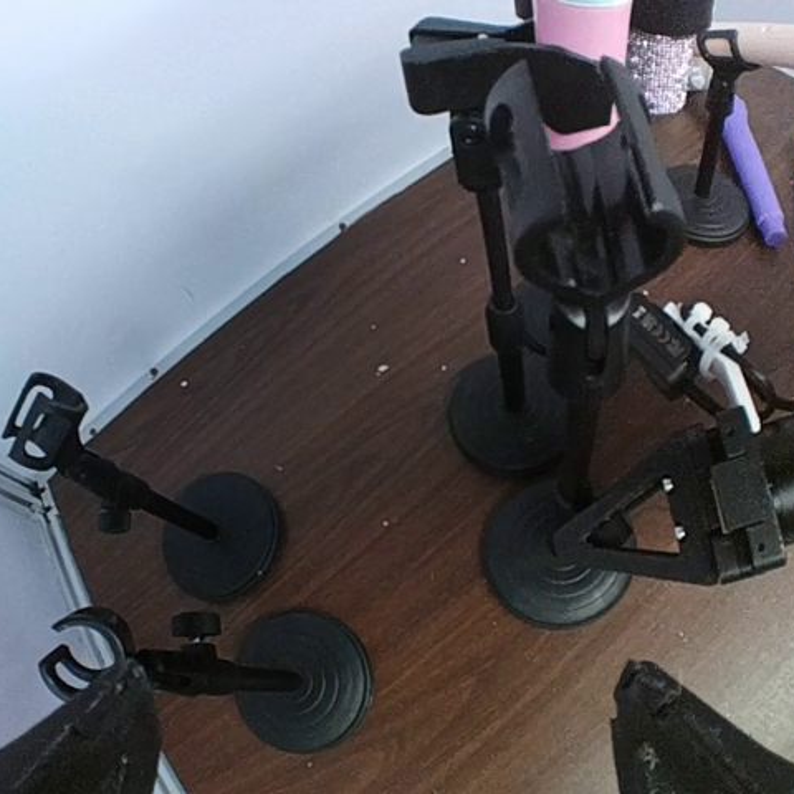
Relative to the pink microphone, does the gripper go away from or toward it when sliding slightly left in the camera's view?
away from
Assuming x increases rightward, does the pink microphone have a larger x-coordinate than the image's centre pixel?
yes
